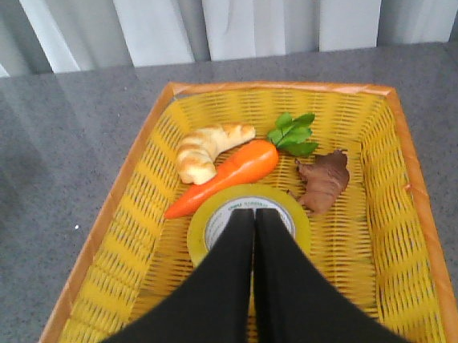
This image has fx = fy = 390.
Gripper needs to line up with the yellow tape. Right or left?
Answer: Left
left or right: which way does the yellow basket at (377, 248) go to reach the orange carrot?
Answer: Left
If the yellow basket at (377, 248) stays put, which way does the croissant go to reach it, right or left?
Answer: Right
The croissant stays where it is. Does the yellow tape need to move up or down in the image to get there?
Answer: Up
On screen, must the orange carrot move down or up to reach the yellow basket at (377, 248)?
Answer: Down
